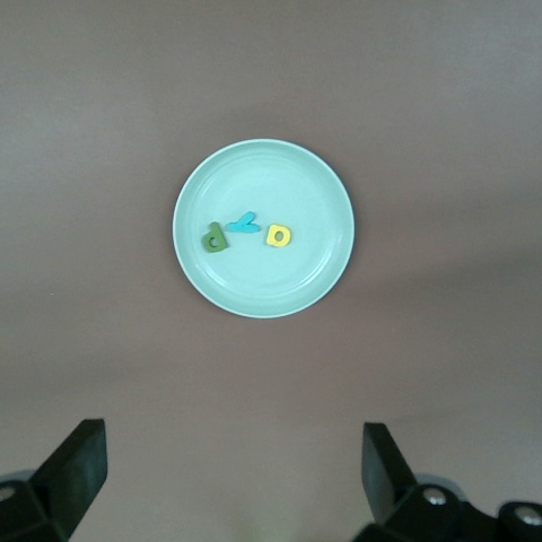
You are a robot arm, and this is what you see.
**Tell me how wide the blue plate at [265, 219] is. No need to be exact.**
20 cm

